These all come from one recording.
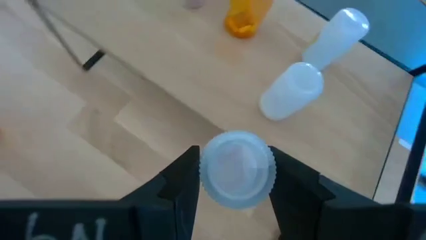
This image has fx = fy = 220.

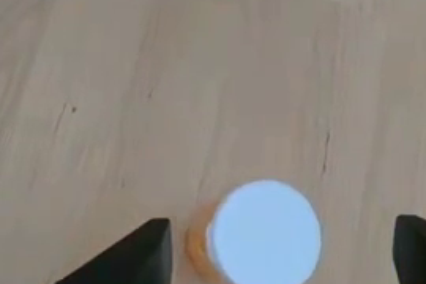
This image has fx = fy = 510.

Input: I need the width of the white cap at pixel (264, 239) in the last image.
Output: 4.6 cm
